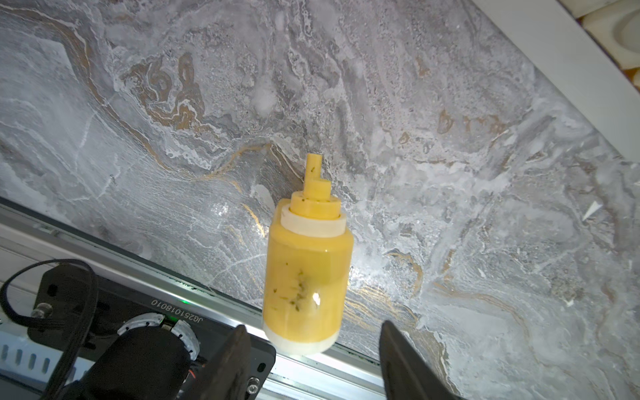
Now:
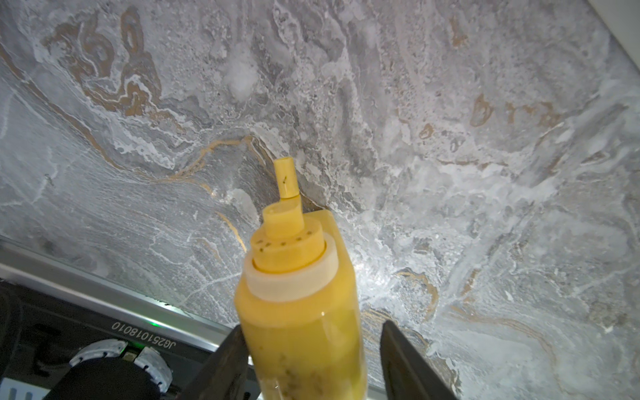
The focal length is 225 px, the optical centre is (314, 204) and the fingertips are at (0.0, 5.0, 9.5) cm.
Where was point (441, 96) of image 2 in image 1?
[413, 111]
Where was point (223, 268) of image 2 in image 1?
[245, 251]
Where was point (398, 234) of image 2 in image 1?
[387, 220]
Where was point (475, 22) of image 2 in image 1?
[434, 59]
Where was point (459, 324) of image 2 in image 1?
[442, 299]
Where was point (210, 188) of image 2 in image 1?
[238, 184]
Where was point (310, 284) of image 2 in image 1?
[328, 231]
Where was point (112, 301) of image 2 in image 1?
[151, 282]
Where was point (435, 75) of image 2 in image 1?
[407, 96]
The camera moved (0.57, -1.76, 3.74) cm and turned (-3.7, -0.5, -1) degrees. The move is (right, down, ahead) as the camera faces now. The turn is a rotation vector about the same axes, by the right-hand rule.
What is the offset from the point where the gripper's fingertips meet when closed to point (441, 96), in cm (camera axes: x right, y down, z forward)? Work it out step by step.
Match in image 1: (413, 111)
Lens distortion: small
Corrected for the turn = (413, 111) rotated by (3.7, 0.5, 1) degrees = (420, 95)
Disparity in x = 420 - 441 = -21 px
Pixels from centre = 420 - 314 = 106 px
Depth = (focal length * move right - pixels from centre * move ahead) / disparity = (225 * 0.57 - 106 * 3.74) / (-21) = (128.25 - 396.44) / (-21) = -268.19 / (-21) = 12.8 cm
Right of the camera: about 7.2 cm
Down from the camera: about -5.8 cm
Offset = (right, down, depth) - fingertips = (7.2, -5.8, 12.8) - (0.0, 5.0, 9.5) = (7.2, -10.8, 3.3) cm
Between the fingers? no
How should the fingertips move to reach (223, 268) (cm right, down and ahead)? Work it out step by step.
Match in image 1: (245, 251)
Lens distortion: small
Corrected for the turn = (245, 251) rotated by (3.7, 0.5, 1) degrees = (247, 235)
Disparity in y = 235 - 268 = -33 px
Pixels from centre = 235 - 204 = 31 px
Depth = (focal length * move down - pixels from centre * move ahead) / disparity = (225 * (-1.76) - 31 * 3.74) / (-33) = (-396 - 115.94) / (-33) = -511.94 / (-33) = 15.5 cm
Right of the camera: about -6.3 cm
Down from the camera: about 4.1 cm
Offset = (right, down, depth) - fingertips = (-6.3, 4.1, 15.5) - (0.0, 5.0, 9.5) = (-6.3, -0.9, 6.0) cm
Between the fingers? no
